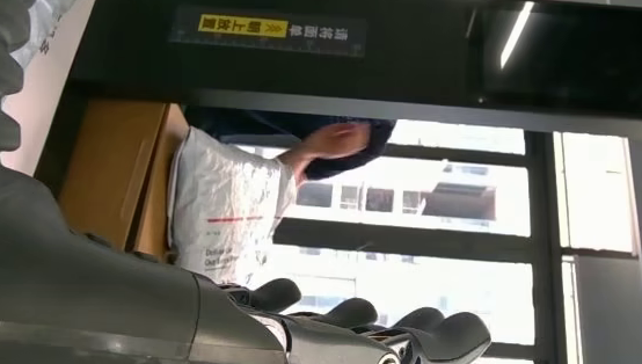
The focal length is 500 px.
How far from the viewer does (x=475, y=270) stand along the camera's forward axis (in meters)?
3.174

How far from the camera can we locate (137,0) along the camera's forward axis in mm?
576

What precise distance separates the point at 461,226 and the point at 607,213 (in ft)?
3.040

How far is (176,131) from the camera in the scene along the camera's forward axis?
0.600 metres

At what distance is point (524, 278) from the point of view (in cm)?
307.4

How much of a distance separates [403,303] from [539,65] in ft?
9.406

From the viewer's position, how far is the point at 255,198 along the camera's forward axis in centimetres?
67.8

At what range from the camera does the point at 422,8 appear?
55.9cm

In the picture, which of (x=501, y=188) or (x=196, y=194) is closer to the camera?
(x=196, y=194)

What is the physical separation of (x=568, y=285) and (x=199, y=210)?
9.627 feet

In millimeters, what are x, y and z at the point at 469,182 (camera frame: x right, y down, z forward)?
(1022, 4, 3350)

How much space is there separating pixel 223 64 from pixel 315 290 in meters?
2.934

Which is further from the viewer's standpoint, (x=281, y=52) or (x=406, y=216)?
(x=406, y=216)

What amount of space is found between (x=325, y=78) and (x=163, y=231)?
9.74 inches

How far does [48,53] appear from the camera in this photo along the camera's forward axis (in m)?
0.501

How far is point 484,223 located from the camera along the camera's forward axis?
127.78 inches

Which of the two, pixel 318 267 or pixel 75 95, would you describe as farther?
pixel 318 267

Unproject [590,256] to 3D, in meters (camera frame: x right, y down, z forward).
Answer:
(1.662, 0.461, 2.950)

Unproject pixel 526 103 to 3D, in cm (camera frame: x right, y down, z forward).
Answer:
(21.8, -8.3, 51.3)

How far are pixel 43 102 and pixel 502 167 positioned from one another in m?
3.211

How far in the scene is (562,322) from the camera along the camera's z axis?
9.394 feet
